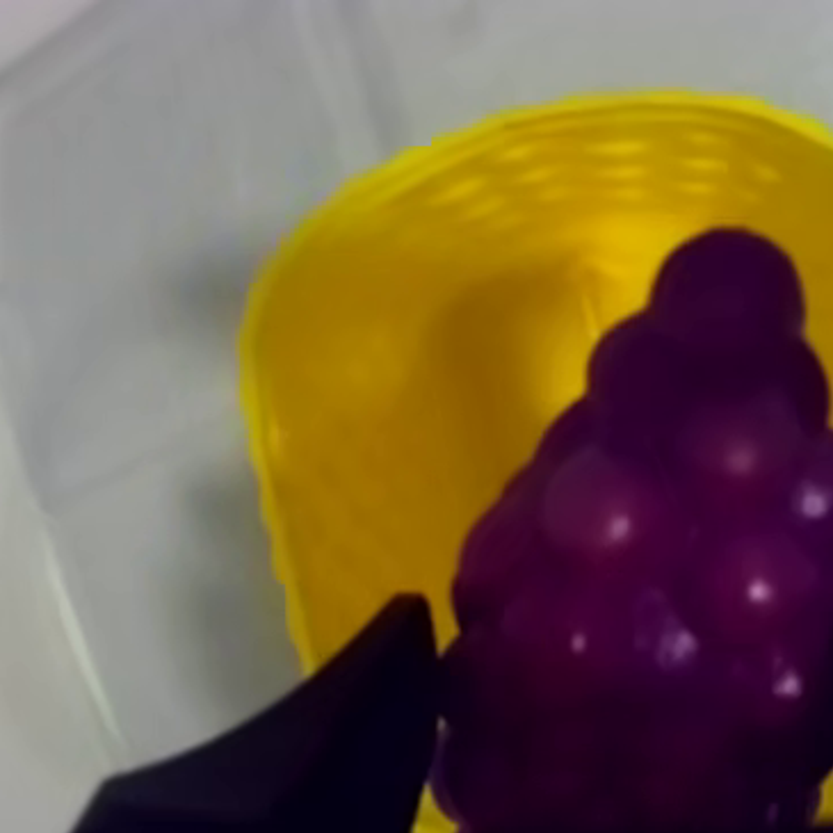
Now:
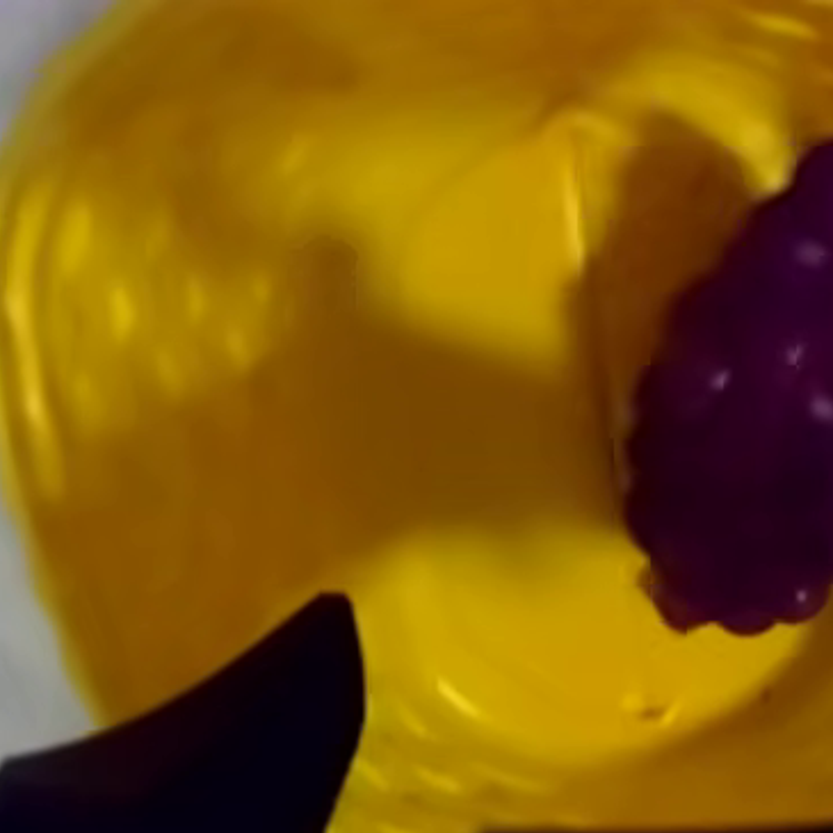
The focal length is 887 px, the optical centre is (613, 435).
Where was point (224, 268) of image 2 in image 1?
[373, 362]
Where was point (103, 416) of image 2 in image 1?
[305, 435]
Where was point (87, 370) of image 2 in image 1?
[297, 407]
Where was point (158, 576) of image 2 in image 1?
[334, 540]
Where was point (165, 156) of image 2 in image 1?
[341, 286]
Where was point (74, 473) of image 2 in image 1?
[289, 463]
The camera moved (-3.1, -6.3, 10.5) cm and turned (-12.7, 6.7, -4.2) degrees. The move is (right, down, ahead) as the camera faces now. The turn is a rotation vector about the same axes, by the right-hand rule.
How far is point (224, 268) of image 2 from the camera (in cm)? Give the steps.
Same point in image 1: (373, 362)
Lens distortion: too large to triangulate
Estimated depth ≈ 18.1 cm
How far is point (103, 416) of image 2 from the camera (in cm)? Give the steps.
Same point in image 1: (305, 435)
Lens distortion: too large to triangulate
Estimated depth ≈ 14.8 cm
